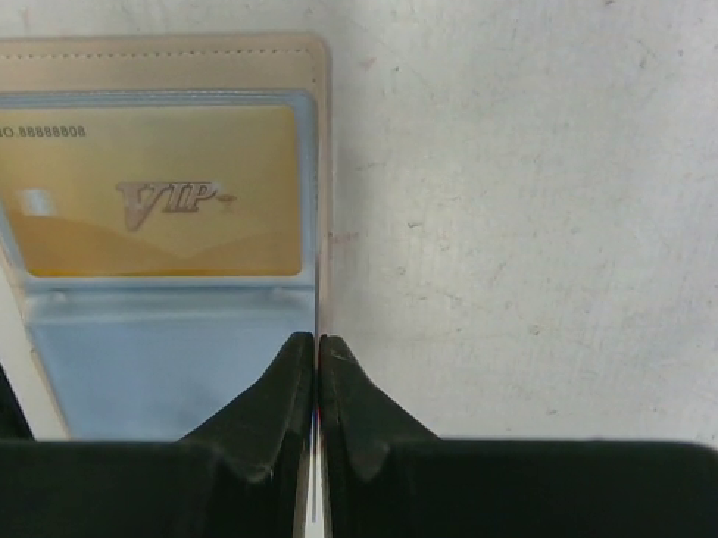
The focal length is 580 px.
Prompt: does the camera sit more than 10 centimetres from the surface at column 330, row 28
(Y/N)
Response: Y

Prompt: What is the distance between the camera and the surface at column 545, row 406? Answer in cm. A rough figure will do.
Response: 22 centimetres

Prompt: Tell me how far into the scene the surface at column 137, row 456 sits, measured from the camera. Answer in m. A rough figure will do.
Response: 0.03 metres

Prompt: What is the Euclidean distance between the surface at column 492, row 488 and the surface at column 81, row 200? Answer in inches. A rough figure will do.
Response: 6 inches

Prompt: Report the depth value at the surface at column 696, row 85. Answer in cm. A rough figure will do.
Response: 16 centimetres

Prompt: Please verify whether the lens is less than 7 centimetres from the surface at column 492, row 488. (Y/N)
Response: Y

